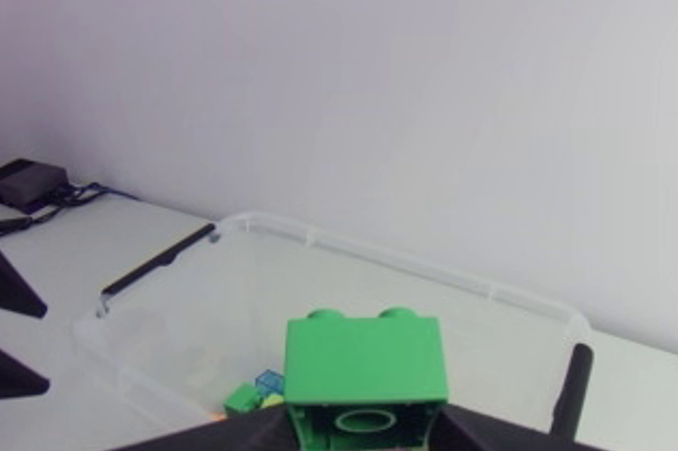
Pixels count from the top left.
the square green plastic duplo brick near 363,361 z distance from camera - 4 in
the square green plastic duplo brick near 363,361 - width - 1 in
